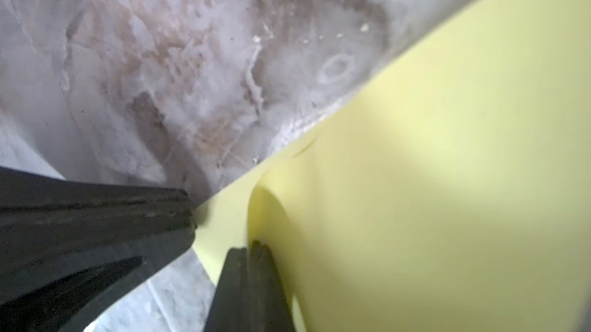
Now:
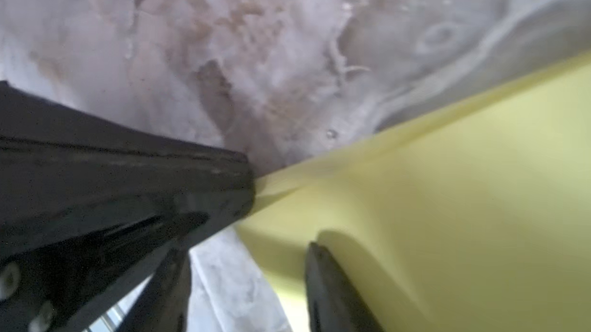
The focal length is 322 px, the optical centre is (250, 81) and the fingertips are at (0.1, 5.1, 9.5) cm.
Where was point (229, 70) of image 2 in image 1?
[160, 102]
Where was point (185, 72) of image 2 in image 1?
[121, 104]
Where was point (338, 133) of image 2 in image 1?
[262, 159]
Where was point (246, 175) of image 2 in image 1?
[182, 214]
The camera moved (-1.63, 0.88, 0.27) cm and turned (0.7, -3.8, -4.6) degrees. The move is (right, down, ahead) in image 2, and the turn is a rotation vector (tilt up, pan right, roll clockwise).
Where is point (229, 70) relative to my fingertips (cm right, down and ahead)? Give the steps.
Same point in image 1: (160, 102)
Lens distortion: small
With the camera's turn undone = (160, 102) rotated by (-0.7, 3.8, 4.6) degrees = (181, 99)
Disparity in x = 181 - 229 = -48 px
Pixels from centre = 181 - 250 = -69 px
Depth = (focal length × move right - pixels from centre × move ahead) / disparity = (322 × (-1.63) - (-69) × 0.27) / (-48) = (-524.86 - (-18.63)) / (-48) = -506.23 / (-48) = 10.5 cm
Right of the camera = (x - centre x) × depth / focal length = (229 - 250) × 10.5 / 322 = -0.7 cm
Down from the camera = (y - centre y) × depth / focal length = (70 - 81) × 10.5 / 322 = -0.4 cm
From the fingertips = (right, down, depth) - fingertips = (-0.7, -0.4, 10.5) - (0.1, 5.1, 9.5) = (-0.8, -5.5, 1.0) cm
Would the fingertips close on that exact spot? no
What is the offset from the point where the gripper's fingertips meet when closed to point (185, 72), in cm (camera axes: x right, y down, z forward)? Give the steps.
Same point in image 1: (121, 104)
Lens distortion: small
With the camera's turn undone = (121, 104) rotated by (-0.7, 3.8, 4.6) degrees = (144, 98)
Disparity in x = 144 - 185 = -41 px
Pixels from centre = 144 - 250 = -106 px
Depth = (focal length × move right - pixels from centre × move ahead) / disparity = (322 × (-1.63) - (-106) × 0.27) / (-41) = (-524.86 - (-28.62)) / (-41) = -496.24 / (-41) = 12.1 cm
Right of the camera = (x - centre x) × depth / focal length = (185 - 250) × 12.1 / 322 = -2.4 cm
Down from the camera = (y - centre y) × depth / focal length = (72 - 81) × 12.1 / 322 = -0.3 cm
From the fingertips = (right, down, depth) - fingertips = (-2.4, -0.3, 12.1) - (0.1, 5.1, 9.5) = (-2.5, -5.4, 2.6) cm
Would the fingertips close on that exact spot? no
